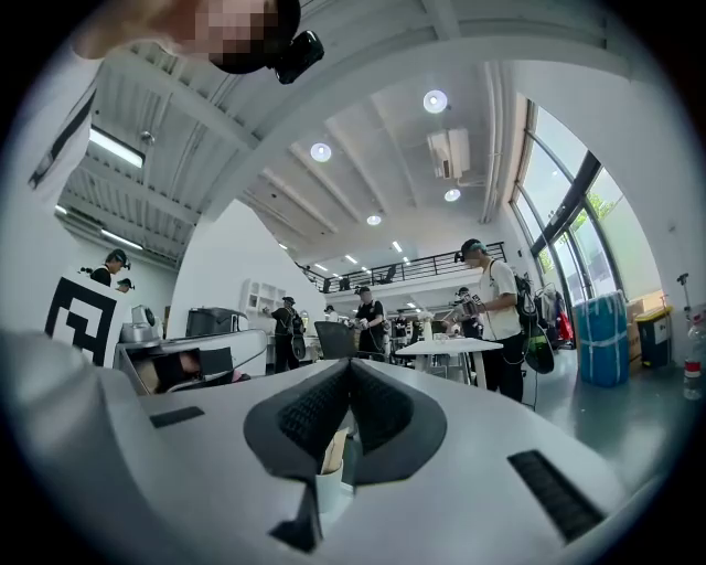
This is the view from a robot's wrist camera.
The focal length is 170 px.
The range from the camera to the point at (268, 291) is 352.3cm.
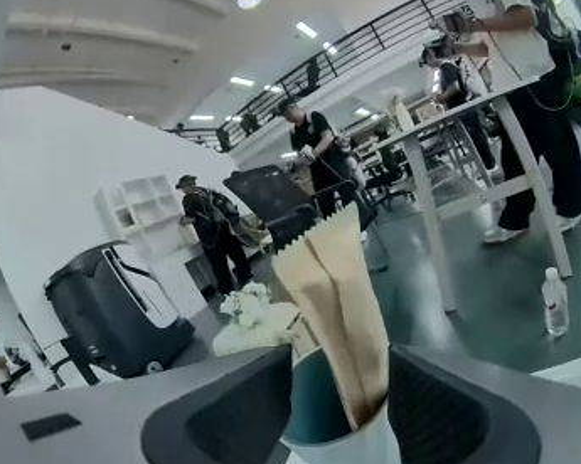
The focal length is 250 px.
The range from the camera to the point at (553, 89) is 60.5cm.
